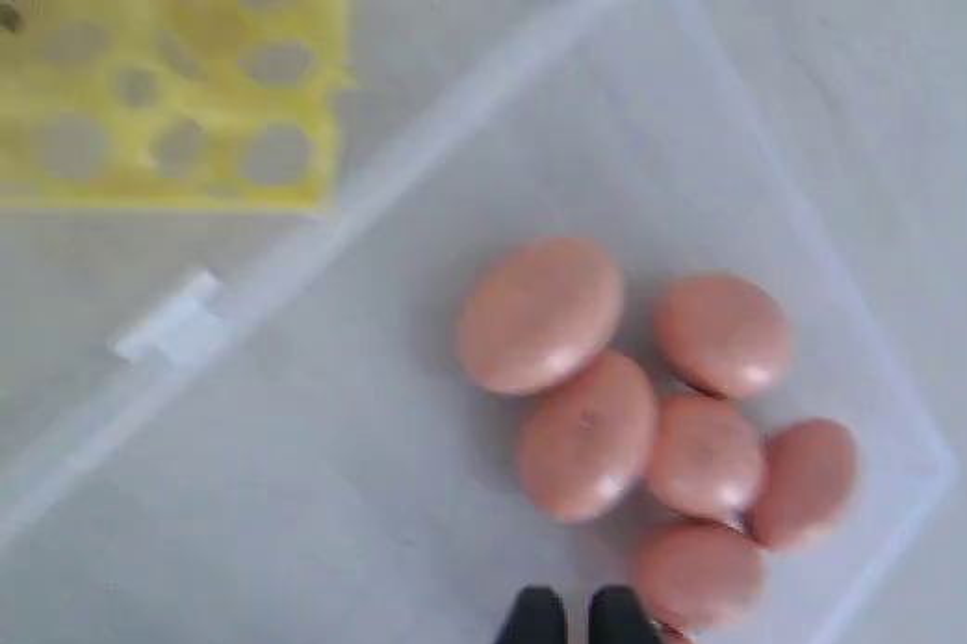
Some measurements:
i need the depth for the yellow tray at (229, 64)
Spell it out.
twenty-five centimetres
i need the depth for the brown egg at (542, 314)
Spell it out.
twenty-seven centimetres
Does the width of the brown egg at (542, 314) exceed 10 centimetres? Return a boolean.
false
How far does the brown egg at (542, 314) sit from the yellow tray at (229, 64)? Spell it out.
eleven centimetres
